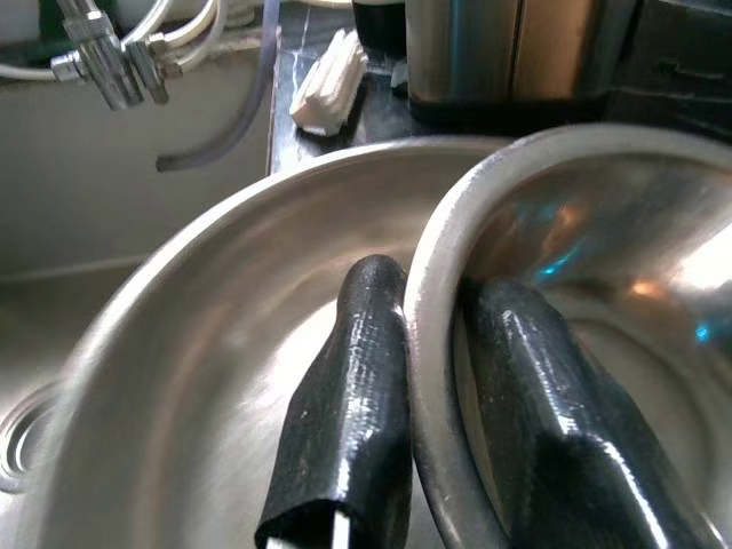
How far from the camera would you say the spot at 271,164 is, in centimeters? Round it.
25 centimeters
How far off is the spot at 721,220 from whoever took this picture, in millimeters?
115 millimeters
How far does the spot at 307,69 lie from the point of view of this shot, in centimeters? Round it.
32 centimeters
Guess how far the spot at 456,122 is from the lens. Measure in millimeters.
249 millimeters
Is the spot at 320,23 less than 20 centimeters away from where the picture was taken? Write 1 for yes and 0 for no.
0
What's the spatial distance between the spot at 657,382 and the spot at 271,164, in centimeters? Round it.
20 centimeters
